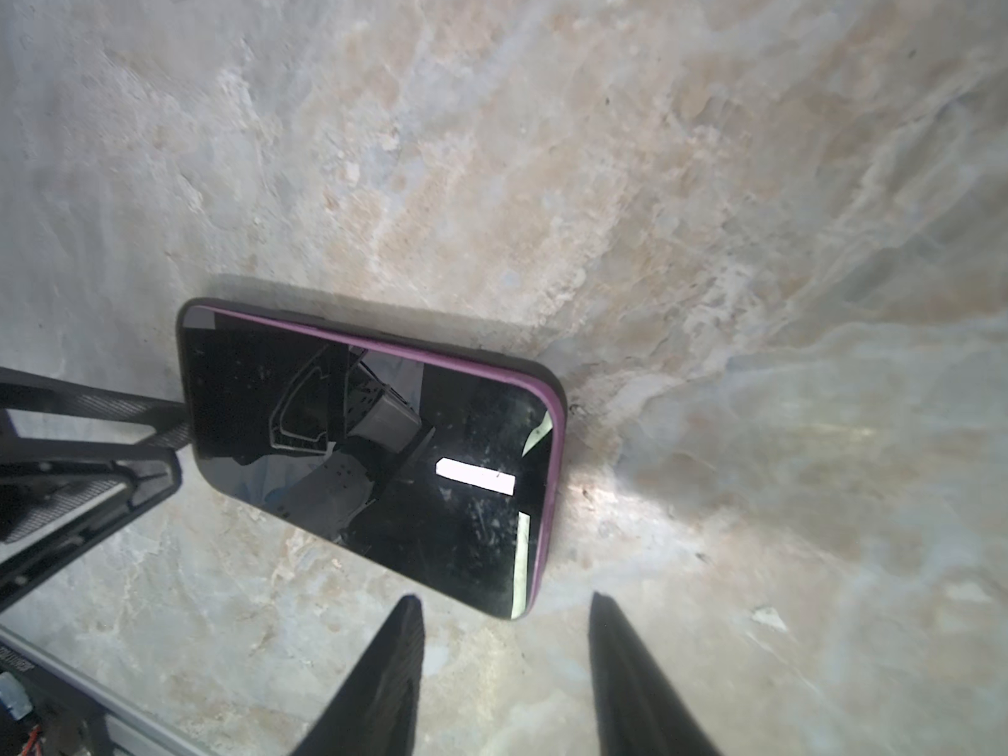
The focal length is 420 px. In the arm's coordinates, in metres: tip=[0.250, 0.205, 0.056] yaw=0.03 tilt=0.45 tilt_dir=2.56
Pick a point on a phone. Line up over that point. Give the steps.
Phone: pixel (392, 442)
Spot straight below the gripper: (542, 537)
Gap right in the picture ≈ -0.048 m
Gap up in the picture ≈ 0.022 m
Picture right, in the arm's axes = (cos(yaw), sin(yaw)) = (cos(0.03), sin(0.03)) = (1.000, 0.030)
Picture up, in the arm's axes = (-sin(yaw), cos(yaw)) = (-0.030, 1.000)
Move = gap right * picture right + gap up * picture up = -0.048 * (1.000, 0.030) + 0.022 * (-0.030, 1.000) = (-0.049, 0.021) m
Goal = tip + move = (0.250, 0.205) + (-0.049, 0.021) = (0.201, 0.226) m
Length of the move = sqrt((-0.049)^2 + 0.021^2) = 0.053 m
Lined up before the move (within 0.02 m)? 0.053 >= 0.02, so no
